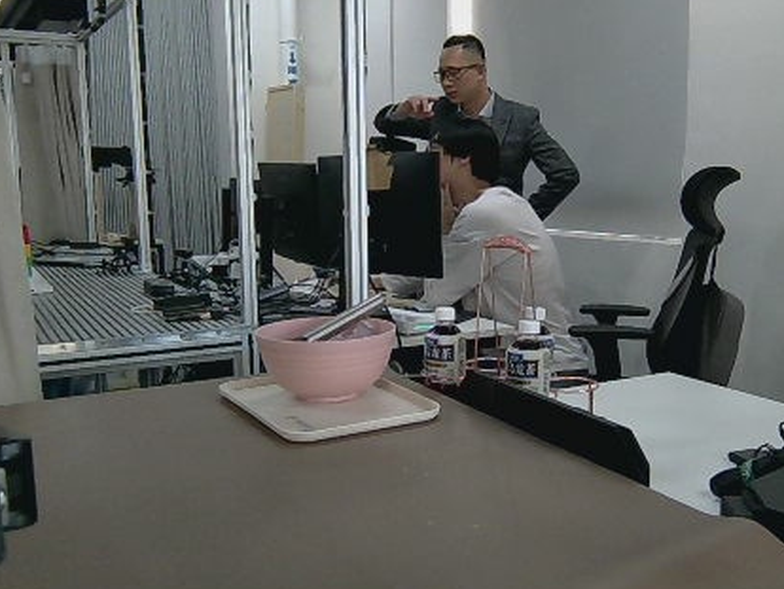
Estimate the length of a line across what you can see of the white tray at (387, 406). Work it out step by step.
Real size ≈ 26.6 cm
Edge pixels: (238, 406), (435, 413)
Apparent size = √((435 - 238)² + (413 - 406)²) = 197 px
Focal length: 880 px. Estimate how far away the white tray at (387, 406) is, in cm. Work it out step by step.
Distance from the camera = focal length · real size / apparent size = 880 · 26.6 / 197 = 118.8 cm
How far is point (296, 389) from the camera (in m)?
1.196
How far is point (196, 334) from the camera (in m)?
1.890
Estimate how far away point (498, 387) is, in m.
1.149
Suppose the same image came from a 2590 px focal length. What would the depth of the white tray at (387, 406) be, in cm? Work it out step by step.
Distance from the camera = focal length · real size / apparent size = 2590 · 26.6 / 197 = 349.7 cm
